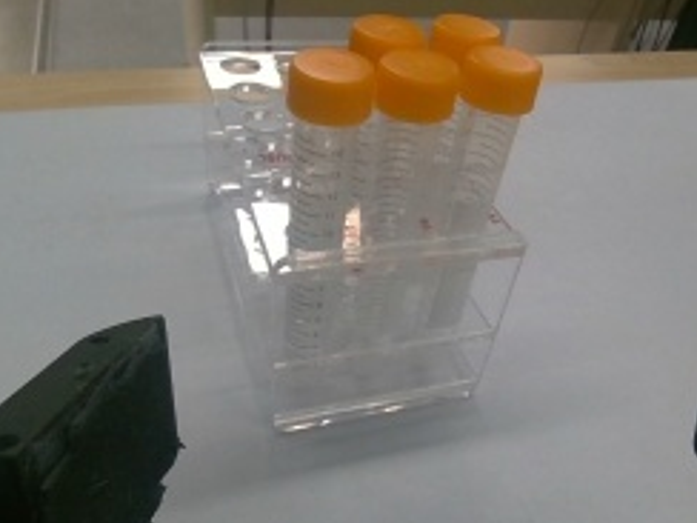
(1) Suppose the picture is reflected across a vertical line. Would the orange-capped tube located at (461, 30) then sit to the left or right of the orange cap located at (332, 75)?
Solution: left
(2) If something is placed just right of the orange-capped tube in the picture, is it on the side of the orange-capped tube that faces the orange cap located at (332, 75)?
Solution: no
